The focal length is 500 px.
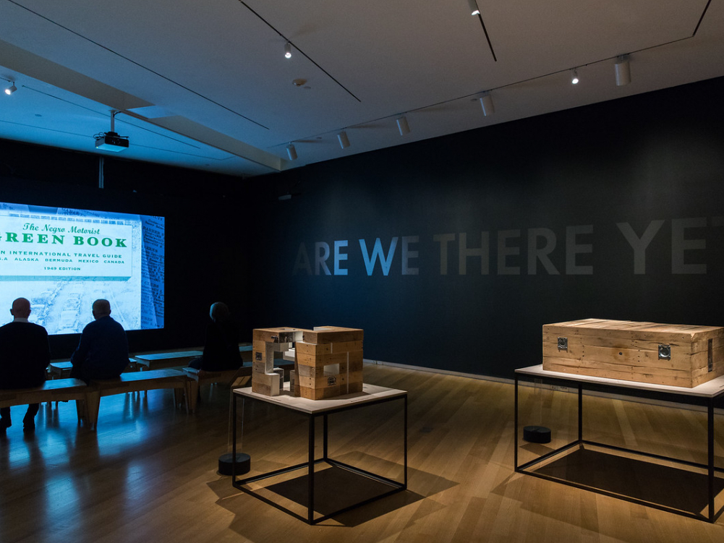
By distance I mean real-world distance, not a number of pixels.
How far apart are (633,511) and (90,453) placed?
4.02 metres

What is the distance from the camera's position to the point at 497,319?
23.3 feet

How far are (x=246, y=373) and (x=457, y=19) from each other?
4.29 metres

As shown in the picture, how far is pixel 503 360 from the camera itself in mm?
7038

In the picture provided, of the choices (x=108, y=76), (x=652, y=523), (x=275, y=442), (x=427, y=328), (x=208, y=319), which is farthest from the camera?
(x=208, y=319)

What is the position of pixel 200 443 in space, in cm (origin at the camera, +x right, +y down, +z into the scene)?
(-143, 152, 434)

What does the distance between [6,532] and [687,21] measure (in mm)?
6189

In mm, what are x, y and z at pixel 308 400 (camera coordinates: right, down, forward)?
(-340, 814, 3127)

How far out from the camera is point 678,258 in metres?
5.73

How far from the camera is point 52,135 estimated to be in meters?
7.60

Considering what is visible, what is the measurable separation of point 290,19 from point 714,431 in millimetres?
5528

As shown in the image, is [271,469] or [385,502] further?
[271,469]

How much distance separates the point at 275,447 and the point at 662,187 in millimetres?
5148

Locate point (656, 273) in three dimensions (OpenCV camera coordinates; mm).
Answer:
(3414, 27, 5873)

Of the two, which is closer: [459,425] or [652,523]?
[652,523]

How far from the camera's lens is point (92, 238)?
28.6 feet

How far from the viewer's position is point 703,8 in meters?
4.15

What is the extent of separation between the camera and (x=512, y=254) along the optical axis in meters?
6.98

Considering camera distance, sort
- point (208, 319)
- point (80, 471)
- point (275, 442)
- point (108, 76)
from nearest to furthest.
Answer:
point (80, 471) < point (275, 442) < point (108, 76) < point (208, 319)

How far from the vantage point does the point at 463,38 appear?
4.65 metres

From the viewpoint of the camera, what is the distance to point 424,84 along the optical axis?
226 inches

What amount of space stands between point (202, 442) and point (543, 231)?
16.2ft

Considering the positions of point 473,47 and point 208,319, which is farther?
point 208,319
